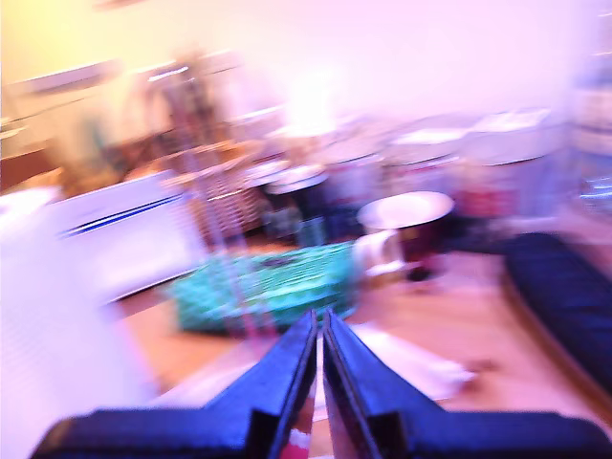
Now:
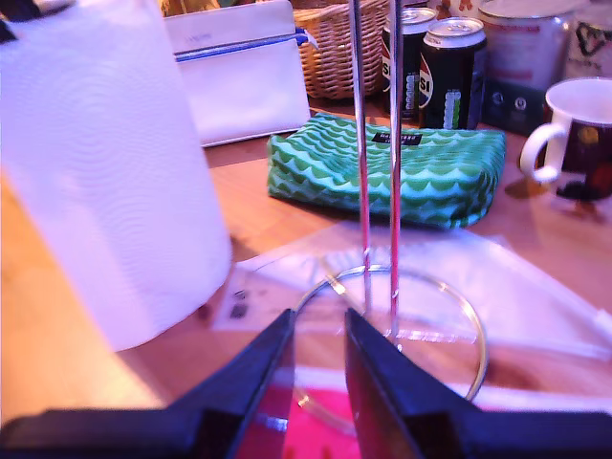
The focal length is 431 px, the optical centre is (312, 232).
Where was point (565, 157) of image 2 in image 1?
[404, 252]
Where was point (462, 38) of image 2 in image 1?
[312, 179]
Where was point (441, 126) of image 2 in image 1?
[315, 244]
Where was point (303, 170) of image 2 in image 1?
[206, 302]
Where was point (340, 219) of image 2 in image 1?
[245, 337]
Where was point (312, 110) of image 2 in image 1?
[207, 249]
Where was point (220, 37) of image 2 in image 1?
[117, 206]
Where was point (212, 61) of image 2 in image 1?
[110, 229]
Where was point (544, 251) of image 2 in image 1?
[405, 325]
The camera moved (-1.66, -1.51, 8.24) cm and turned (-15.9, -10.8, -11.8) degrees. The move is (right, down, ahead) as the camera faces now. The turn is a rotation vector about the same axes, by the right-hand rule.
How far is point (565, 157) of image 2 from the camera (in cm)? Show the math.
In image 1: (404, 252)
Lens distortion: small
Without the rotation = (404, 252) rotated by (15.9, 10.8, 11.8) degrees = (503, 158)
Disparity in x = 503 - 565 = -62 px
Pixels from centre = 503 - 312 = 191 px
Depth = (focal length * move right - pixels from centre * move ahead) / disparity = (431 * (-1.66) - 191 * 8.24) / (-62) = (-715.46 - 1573.84) / (-62) = -2289.3 / (-62) = 36.9 cm
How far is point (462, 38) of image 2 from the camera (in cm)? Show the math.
In image 1: (312, 179)
Lens distortion: small
Without the rotation = (312, 179) rotated by (15.9, 10.8, 11.8) degrees = (423, 58)
Disparity in x = 423 - 462 = -39 px
Pixels from centre = 423 - 312 = 111 px
Depth = (focal length * move right - pixels from centre * move ahead) / disparity = (431 * (-1.66) - 111 * 8.24) / (-39) = (-715.46 - 914.64) / (-39) = -1630.1 / (-39) = 41.8 cm
